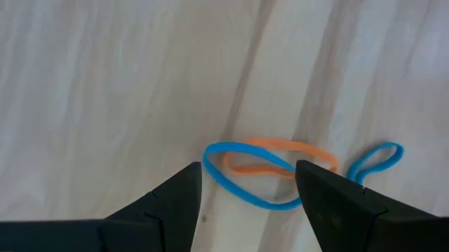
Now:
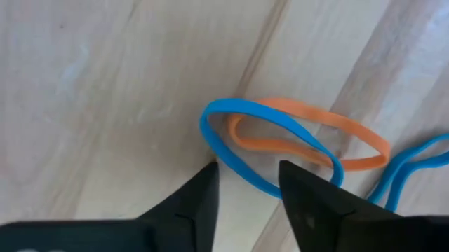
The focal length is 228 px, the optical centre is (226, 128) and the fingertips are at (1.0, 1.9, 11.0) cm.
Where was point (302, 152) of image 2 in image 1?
[277, 172]
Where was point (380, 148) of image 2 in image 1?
[332, 159]
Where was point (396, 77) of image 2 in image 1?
[333, 111]
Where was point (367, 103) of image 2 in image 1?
[318, 131]
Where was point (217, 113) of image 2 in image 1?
[213, 153]
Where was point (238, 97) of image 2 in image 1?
[226, 140]
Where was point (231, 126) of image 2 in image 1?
[225, 160]
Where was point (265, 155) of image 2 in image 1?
[252, 178]
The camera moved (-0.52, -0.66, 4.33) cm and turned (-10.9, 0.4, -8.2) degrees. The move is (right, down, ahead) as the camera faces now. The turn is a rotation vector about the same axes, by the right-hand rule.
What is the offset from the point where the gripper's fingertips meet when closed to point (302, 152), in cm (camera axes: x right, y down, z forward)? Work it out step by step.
In image 1: (277, 172)
Lens distortion: small
Without the rotation = (277, 172) rotated by (10.9, -0.4, 8.2) degrees = (271, 135)
Disparity in x = 271 − 302 = -31 px
Pixels from centre = 271 − 226 = 45 px
Depth = (focal length × move right − pixels from centre × move ahead) / disparity = (228 × (-0.52) − 45 × 4.33) / (-31) = (-118.56 − 194.85) / (-31) = -313.41 / (-31) = 10.1 cm
Right of the camera = (x − centre x) × depth / focal length = (302 − 226) × 10.1 / 228 = 3.4 cm
Down from the camera = (y − centre y) × depth / focal length = (152 − 128) × 10.1 / 228 = 1.1 cm
From the fingertips = (right, down, depth) − fingertips = (3.4, 1.1, 10.1) − (1.0, 1.9, 11.0) = (2.4, -0.8, -0.9) cm
Between the fingers? maybe
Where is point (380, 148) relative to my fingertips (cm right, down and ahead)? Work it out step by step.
In image 1: (332, 159)
Lens distortion: small
Without the rotation = (332, 159) rotated by (10.9, -0.4, 8.2) degrees = (326, 130)
Disparity in x = 326 − 380 = -54 px
Pixels from centre = 326 − 226 = 100 px
Depth = (focal length × move right − pixels from centre × move ahead) / disparity = (228 × (-0.52) − 100 × 4.33) / (-54) = (-118.56 − 433) / (-54) = -551.56 / (-54) = 10.2 cm
Right of the camera = (x − centre x) × depth / focal length = (380 − 226) × 10.2 / 228 = 6.9 cm
Down from the camera = (y − centre y) × depth / focal length = (148 − 128) × 10.2 / 228 = 0.9 cm
From the fingertips = (right, down, depth) − fingertips = (6.9, 0.9, 10.2) − (1.0, 1.9, 11.0) = (5.9, -1.0, -0.8) cm
Between the fingers? no
